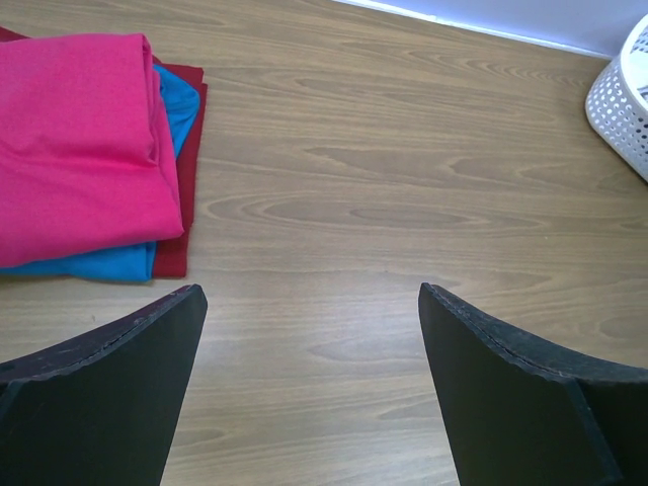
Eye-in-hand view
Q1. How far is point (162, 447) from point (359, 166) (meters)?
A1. 0.393

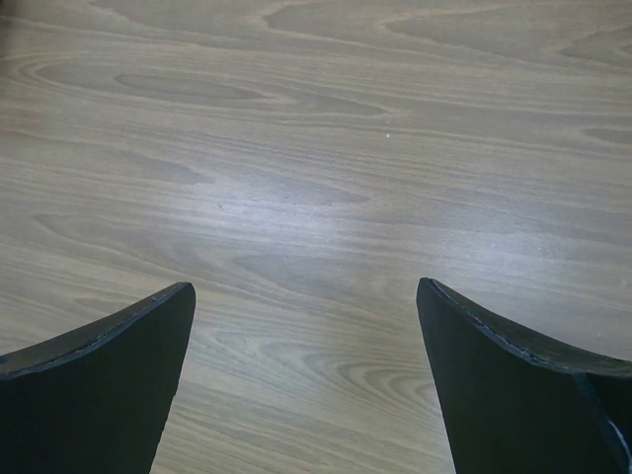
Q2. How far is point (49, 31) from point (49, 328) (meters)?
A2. 0.299

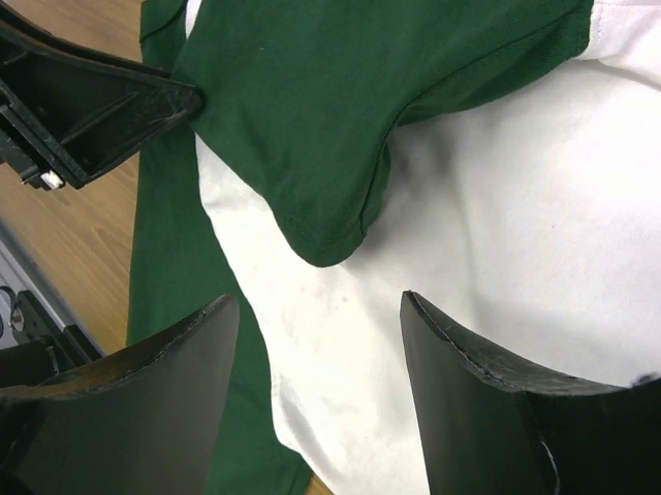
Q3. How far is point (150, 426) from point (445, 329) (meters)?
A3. 0.071

